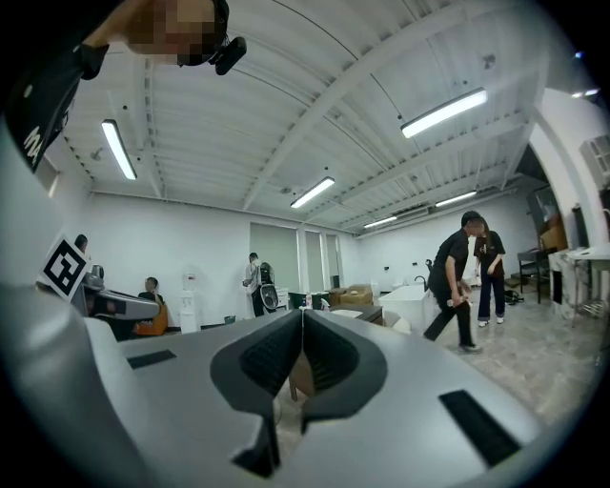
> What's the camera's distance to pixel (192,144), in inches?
57.0
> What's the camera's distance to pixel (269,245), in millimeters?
3856
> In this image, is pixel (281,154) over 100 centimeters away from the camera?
Yes.
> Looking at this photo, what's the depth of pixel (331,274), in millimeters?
4902
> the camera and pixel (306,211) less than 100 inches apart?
No.
